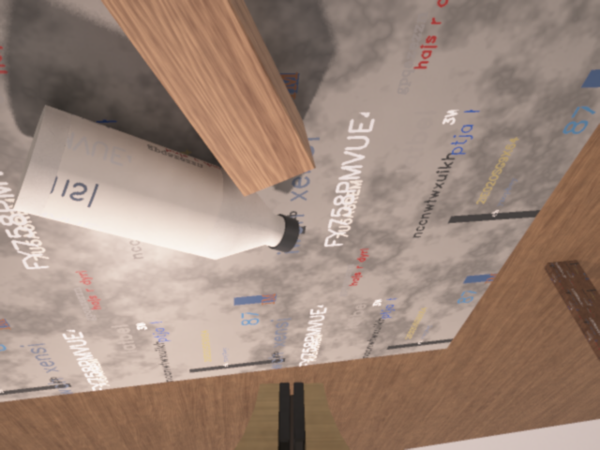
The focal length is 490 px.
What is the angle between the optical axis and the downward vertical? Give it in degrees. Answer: Approx. 51 degrees.
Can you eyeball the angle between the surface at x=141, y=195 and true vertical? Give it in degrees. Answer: Approx. 51 degrees.
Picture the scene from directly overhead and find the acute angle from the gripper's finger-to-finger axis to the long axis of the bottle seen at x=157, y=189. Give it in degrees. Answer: Approx. 34 degrees.
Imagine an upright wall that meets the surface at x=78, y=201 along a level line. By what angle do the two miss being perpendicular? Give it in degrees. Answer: Approx. 14 degrees.
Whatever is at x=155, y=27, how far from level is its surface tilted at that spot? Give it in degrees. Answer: Approx. 0 degrees.
